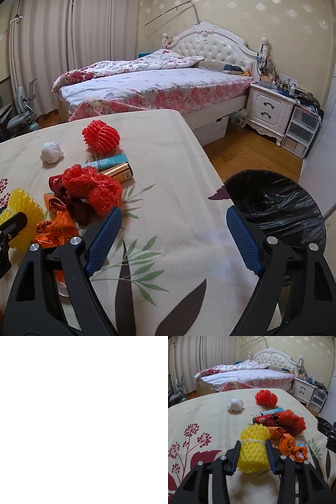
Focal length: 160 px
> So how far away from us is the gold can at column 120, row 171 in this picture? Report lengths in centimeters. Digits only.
20.8
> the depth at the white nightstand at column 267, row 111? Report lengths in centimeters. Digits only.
139.7
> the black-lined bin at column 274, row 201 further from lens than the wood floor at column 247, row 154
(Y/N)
N.
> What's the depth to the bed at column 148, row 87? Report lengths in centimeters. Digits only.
73.1
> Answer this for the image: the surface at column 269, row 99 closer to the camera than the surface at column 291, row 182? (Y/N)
N.
